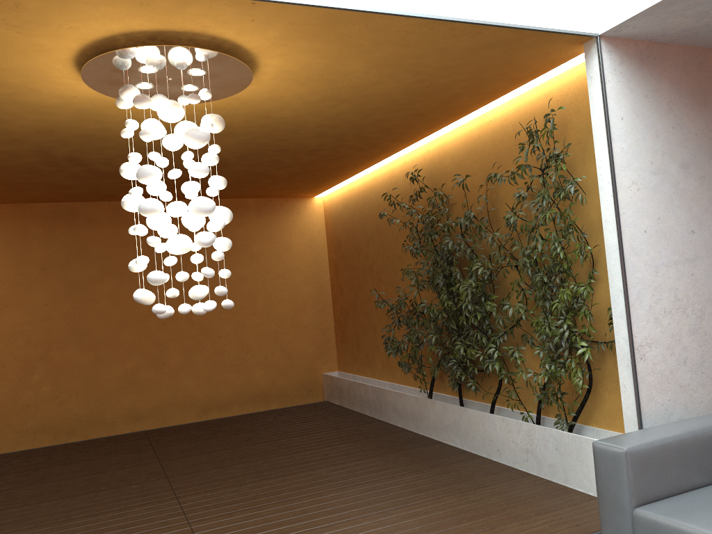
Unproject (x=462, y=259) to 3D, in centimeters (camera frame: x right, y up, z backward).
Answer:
(102, 7, -590)

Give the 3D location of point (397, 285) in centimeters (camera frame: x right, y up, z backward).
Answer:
(48, -21, -718)

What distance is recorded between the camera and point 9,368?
7.44 metres

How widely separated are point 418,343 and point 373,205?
95.0 inches

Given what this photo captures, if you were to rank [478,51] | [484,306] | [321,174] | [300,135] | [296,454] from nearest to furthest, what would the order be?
1. [478,51]
2. [484,306]
3. [300,135]
4. [296,454]
5. [321,174]

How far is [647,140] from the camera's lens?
3989mm

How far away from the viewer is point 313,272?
907 cm

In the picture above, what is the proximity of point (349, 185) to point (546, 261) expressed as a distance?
12.9 feet

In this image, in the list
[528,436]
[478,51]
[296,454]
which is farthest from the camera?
[296,454]

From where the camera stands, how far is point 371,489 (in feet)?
15.5

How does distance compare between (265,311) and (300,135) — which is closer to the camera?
(300,135)

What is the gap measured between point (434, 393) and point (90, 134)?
412cm

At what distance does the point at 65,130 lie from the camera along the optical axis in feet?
15.9

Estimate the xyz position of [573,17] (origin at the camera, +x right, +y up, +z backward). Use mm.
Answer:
(1344, 1546, -3813)

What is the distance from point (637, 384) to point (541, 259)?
136 centimetres

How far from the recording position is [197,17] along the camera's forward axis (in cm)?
316

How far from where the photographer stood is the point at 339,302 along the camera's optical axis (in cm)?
887

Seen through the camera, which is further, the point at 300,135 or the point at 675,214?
the point at 300,135

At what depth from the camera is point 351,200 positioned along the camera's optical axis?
27.0 feet

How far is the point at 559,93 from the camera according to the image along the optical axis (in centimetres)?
457

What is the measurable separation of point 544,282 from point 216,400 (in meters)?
5.31

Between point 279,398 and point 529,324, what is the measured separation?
4.65 m

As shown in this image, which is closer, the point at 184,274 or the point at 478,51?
the point at 184,274
